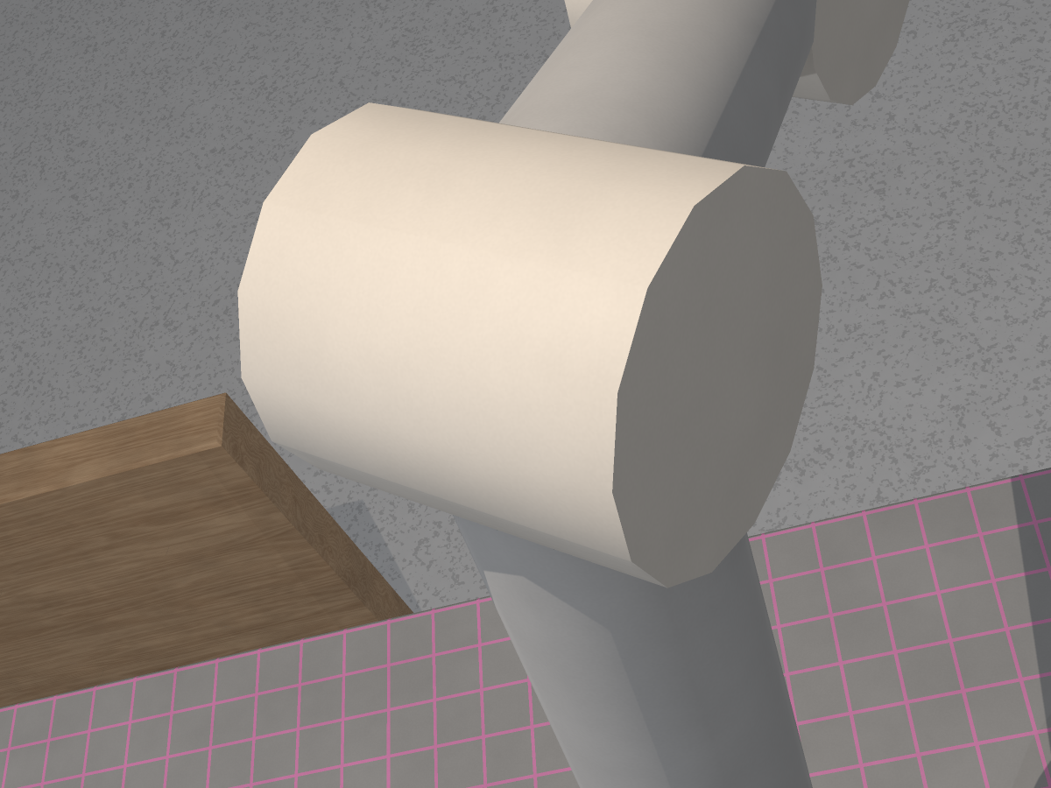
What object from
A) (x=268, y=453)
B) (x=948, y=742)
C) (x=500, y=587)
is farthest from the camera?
(x=268, y=453)

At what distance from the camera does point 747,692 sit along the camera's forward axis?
38.0 cm

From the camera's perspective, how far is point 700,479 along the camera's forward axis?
0.298 meters

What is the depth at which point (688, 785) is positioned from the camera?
1.287 feet

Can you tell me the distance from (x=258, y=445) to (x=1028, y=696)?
3.356 feet

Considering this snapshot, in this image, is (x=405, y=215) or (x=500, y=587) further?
(x=500, y=587)

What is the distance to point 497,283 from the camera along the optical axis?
0.915ft

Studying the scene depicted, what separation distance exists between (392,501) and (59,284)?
88.1 centimetres

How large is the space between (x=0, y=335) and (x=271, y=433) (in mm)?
2446

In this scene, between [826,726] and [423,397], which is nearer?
[423,397]

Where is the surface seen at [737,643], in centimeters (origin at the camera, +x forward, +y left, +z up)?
(36.7, -5.1, -6.0)

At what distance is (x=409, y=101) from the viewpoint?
261.0cm

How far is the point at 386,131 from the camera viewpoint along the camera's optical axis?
315mm

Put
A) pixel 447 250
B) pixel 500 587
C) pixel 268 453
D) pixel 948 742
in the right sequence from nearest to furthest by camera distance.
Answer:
pixel 447 250 → pixel 500 587 → pixel 948 742 → pixel 268 453

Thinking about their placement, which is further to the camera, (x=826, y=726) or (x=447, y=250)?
(x=826, y=726)

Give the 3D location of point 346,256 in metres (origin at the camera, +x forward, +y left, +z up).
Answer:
(0.298, 0.035, 0.027)

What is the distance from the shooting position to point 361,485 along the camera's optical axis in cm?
215.8

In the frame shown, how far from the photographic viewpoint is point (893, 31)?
0.526m

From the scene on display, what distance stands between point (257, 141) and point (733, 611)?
2434mm

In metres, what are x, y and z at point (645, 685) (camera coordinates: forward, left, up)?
(0.359, -0.028, -0.068)

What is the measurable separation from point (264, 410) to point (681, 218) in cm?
10.3

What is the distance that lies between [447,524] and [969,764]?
1.413 meters

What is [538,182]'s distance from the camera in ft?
0.941
